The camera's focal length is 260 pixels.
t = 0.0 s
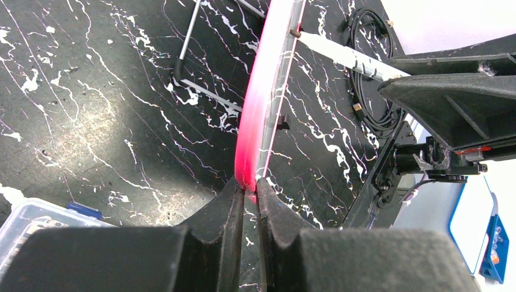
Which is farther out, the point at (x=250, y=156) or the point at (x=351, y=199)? The point at (x=351, y=199).
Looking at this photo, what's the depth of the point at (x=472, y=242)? 78.2 centimeters.
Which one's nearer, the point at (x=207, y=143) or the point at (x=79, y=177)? The point at (x=79, y=177).
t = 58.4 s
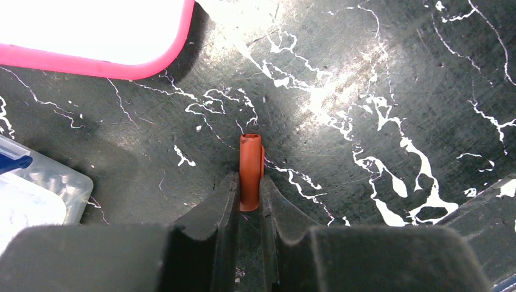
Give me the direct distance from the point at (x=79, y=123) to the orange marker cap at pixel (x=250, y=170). 10.0 centimeters.
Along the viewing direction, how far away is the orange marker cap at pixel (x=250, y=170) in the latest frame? 13.8 centimeters.
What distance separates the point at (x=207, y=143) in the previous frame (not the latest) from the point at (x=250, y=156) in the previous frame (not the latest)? 21.7 centimeters.
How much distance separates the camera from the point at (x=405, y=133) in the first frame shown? 58.8 centimeters.
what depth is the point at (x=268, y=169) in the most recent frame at 15.1 centimeters.
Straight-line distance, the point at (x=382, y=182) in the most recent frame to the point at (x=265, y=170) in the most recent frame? 6.9 centimeters.
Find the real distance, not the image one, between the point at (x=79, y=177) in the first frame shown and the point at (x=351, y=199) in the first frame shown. 41.3 centimeters.
